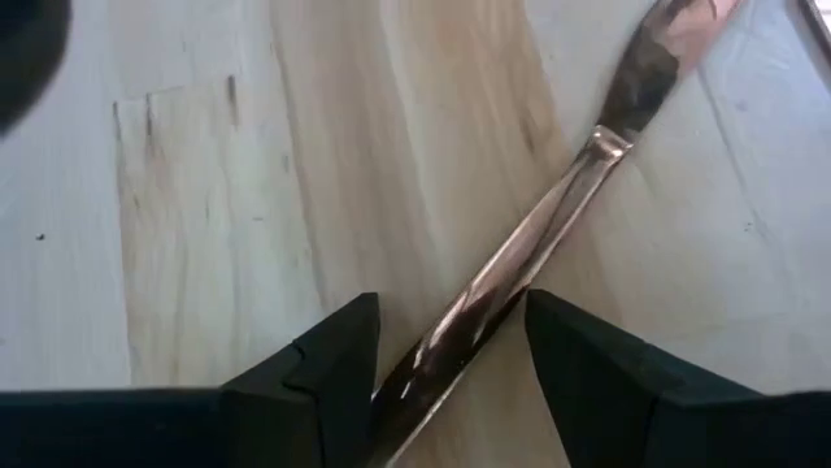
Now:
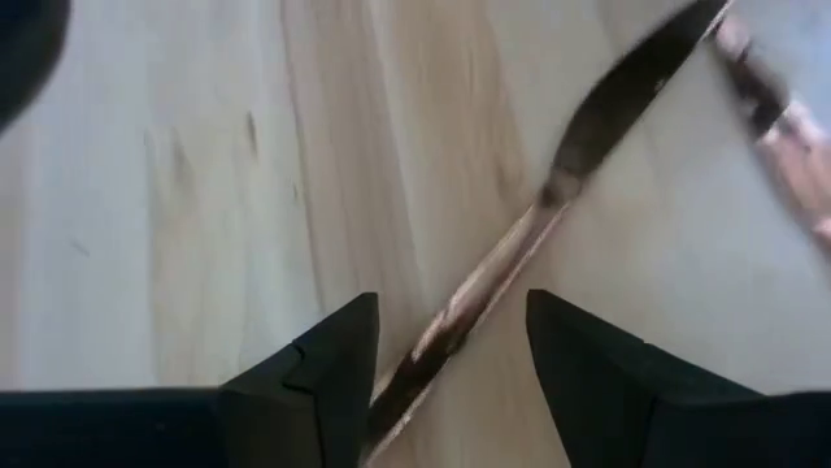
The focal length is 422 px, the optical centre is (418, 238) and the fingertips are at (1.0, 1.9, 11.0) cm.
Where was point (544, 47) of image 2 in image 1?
out of view
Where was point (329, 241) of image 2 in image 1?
[327, 218]
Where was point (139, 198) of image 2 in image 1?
[106, 176]
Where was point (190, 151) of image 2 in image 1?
[163, 119]
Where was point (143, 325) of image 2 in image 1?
[115, 321]
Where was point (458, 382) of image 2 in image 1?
[489, 375]
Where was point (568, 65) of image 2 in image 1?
out of view
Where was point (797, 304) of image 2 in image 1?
out of view
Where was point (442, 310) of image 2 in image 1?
[463, 292]
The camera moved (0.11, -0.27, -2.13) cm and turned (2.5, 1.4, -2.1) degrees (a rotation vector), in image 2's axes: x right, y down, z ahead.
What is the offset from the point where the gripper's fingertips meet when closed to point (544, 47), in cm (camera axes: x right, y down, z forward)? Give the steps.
Same point in image 1: out of view, so can't triangulate
Estimated depth ≈ 15.3 cm
Right of the camera = (x - centre x) * depth / focal length = (544 - 418) * 15.3 / 422 = 4.6 cm
Down from the camera = (y - centre y) * depth / focal length = (47 - 238) * 15.3 / 422 = -6.9 cm
From the fingertips = (right, down, depth) - fingertips = (4.6, -6.9, 15.3) - (1.0, 1.9, 11.0) = (3.6, -8.8, 4.3) cm
Between the fingers? no
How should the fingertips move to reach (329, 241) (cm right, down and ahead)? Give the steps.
Same point in image 1: (327, 218)
Lens distortion: small
Corrected for the turn = (327, 218) rotated by (-2.5, -1.4, 2.1) degrees = (317, 233)
Disparity in x = 317 - 329 = -12 px
Pixels from centre = 317 - 418 = -101 px
Depth = (focal length * move right - pixels from centre * move ahead) / disparity = (422 * 0.11 - (-101) * (-2.13)) / (-12) = (46.42 - 215.13) / (-12) = -168.71 / (-12) = 14.1 cm
Right of the camera = (x - centre x) * depth / focal length = (329 - 418) * 14.1 / 422 = -3.0 cm
Down from the camera = (y - centre y) * depth / focal length = (241 - 238) * 14.1 / 422 = 0.1 cm
From the fingertips = (right, down, depth) - fingertips = (-3.0, 0.1, 14.1) - (1.0, 1.9, 11.0) = (-4.0, -1.8, 3.1) cm
Between the fingers? no
